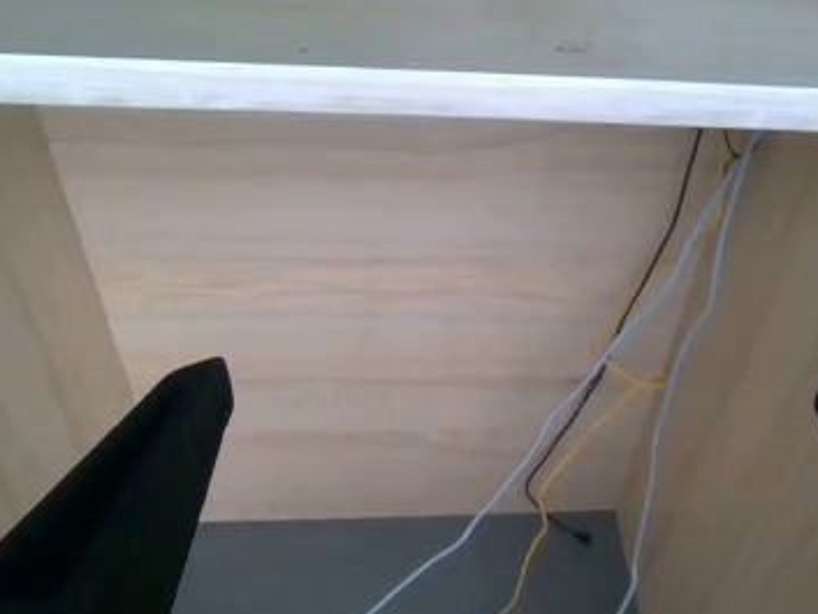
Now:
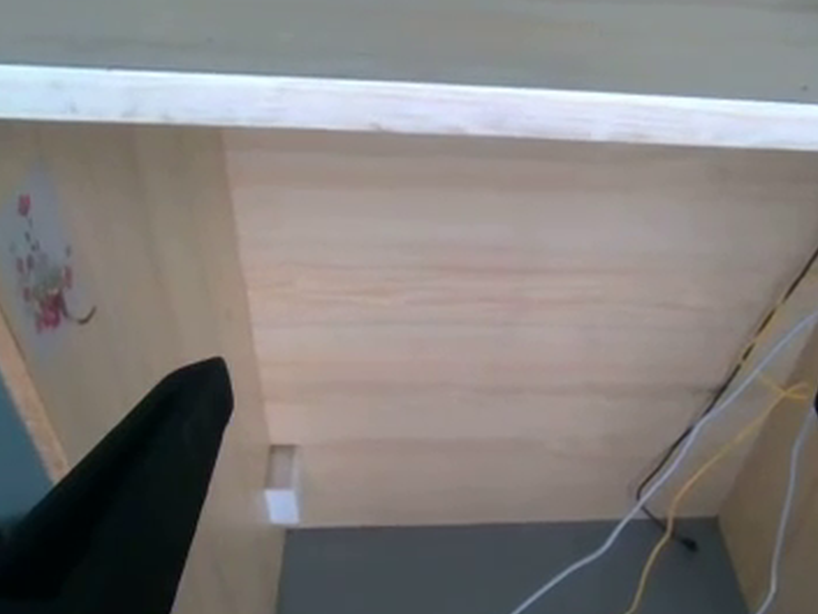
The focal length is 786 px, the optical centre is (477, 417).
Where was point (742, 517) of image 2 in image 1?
[629, 509]
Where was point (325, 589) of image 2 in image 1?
[211, 579]
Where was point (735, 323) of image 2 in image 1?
[597, 313]
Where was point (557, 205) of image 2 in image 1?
[391, 195]
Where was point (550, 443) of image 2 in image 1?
[431, 435]
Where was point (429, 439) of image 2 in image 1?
[307, 430]
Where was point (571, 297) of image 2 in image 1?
[423, 288]
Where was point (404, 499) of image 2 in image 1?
[293, 491]
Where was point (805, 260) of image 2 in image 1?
[656, 250]
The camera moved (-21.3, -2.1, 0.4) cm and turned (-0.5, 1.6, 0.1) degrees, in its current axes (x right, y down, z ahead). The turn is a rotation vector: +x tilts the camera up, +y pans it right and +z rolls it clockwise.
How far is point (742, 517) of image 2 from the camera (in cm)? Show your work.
Same point in image 1: (629, 509)
Lens distortion: small
Without the rotation = (629, 509) rotated by (0.5, -1.6, -0.1) degrees = (606, 501)
Disparity in x = 606 − 742 = -136 px
Pixels from centre = 606 − 477 = 129 px
Depth = (focal length × move right − pixels from centre × move ahead) / disparity = (786 × (-21.3) − 129 × 0.4) / (-136) = (-16741.8 − 51.6) / (-136) = -16793.4 / (-136) = 123.5 cm
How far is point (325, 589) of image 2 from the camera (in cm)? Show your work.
Same point in image 1: (211, 579)
Lens distortion: small
Without the rotation = (211, 579) rotated by (0.5, -1.6, -0.1) degrees = (187, 574)
Disparity in x = 187 − 325 = -138 px
Pixels from centre = 187 − 477 = -290 px
Depth = (focal length × move right − pixels from centre × move ahead) / disparity = (786 × (-21.3) − (-290) × 0.4) / (-138) = (-16741.8 − (-116)) / (-138) = -16625.8 / (-138) = 120.5 cm
